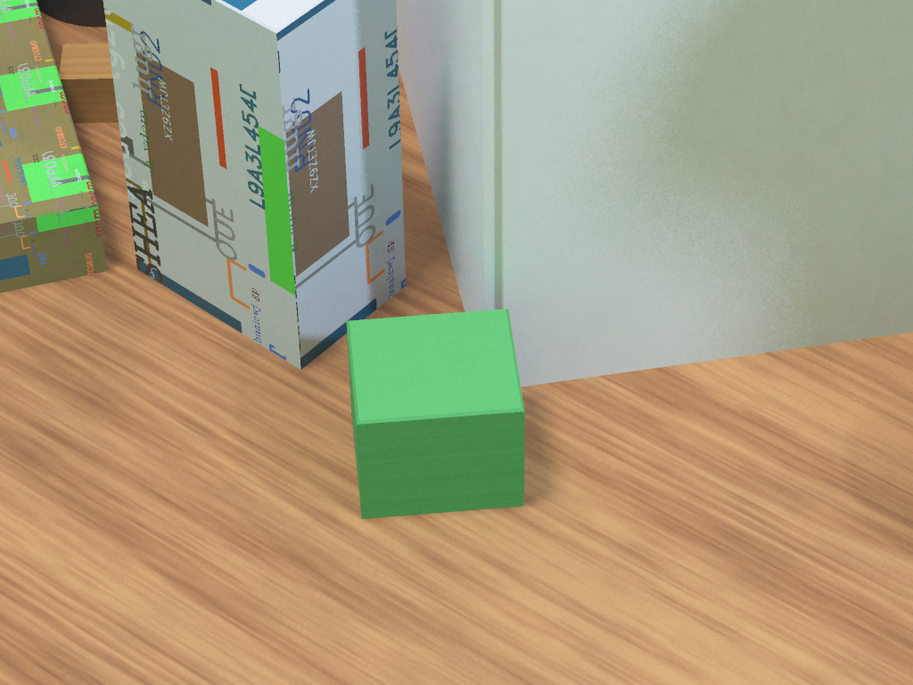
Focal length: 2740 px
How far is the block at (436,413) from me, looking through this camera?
95.3 centimetres

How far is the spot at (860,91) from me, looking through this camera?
96.2 centimetres

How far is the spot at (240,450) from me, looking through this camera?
101.2 centimetres

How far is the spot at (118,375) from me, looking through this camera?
104.0 centimetres

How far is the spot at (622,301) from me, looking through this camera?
101.2 centimetres

